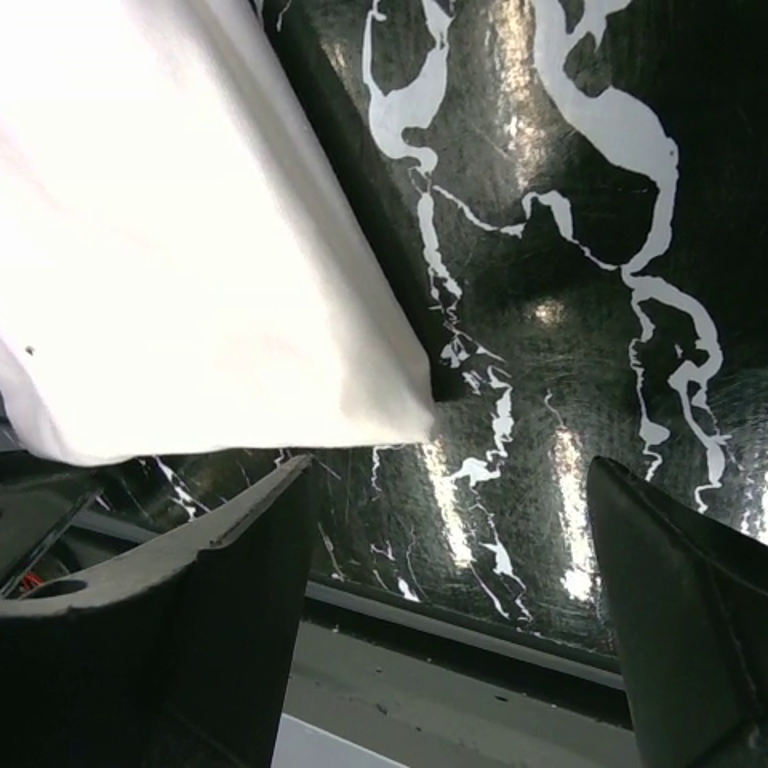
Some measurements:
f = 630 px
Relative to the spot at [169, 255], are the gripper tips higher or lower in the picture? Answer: lower
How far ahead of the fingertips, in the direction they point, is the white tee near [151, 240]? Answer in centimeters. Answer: 5.5 centimeters
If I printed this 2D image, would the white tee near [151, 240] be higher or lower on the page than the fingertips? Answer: higher
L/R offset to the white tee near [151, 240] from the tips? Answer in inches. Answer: left by 3.1 inches
